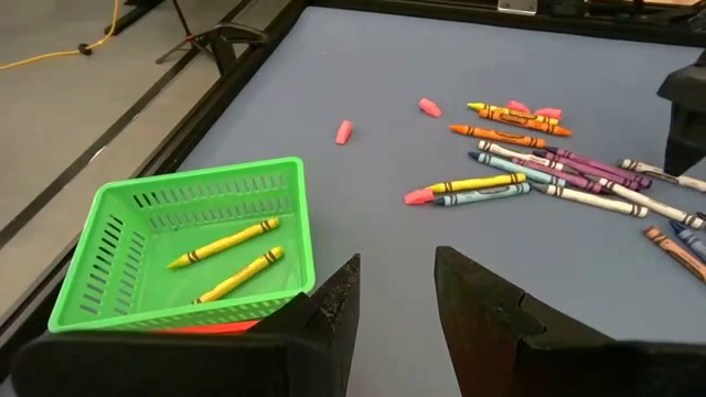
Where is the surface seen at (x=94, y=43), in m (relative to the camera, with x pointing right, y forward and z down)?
(-1.664, 2.245, -1.007)

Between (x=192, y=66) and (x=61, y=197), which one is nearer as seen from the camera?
(x=61, y=197)

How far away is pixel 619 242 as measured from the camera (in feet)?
0.93

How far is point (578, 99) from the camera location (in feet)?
1.28

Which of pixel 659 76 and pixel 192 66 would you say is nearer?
pixel 659 76

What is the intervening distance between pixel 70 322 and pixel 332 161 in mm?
230

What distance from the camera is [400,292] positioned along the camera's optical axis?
0.27 m

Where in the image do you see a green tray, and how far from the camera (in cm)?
(189,238), 29.6 cm

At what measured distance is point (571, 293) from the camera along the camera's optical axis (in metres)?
0.26

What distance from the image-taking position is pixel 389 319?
253 mm

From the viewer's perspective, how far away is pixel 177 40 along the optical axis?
2.23m

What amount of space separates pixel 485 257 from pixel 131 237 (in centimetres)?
27.7

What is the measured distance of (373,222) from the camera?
304 mm

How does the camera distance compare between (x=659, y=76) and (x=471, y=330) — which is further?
(x=659, y=76)

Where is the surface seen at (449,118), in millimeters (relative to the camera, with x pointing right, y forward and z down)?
(99, 380, -89)

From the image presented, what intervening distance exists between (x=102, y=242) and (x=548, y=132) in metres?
0.40

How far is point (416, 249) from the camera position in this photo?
28.6 centimetres

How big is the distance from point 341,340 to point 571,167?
0.33 metres
